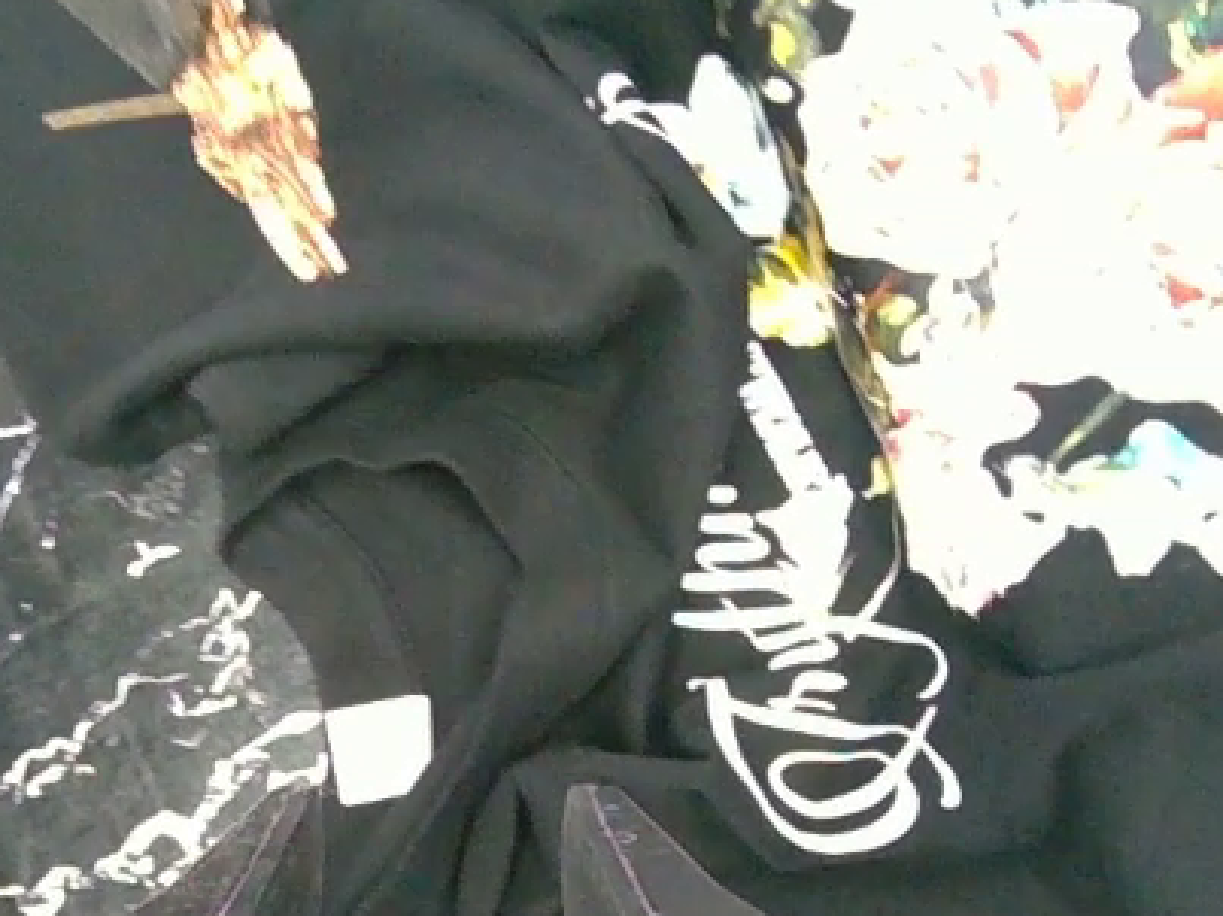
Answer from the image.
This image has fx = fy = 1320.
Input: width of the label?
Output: 2.8 centimeters
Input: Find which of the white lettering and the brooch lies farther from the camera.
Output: the white lettering
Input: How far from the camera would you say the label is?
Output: 36.0 centimeters
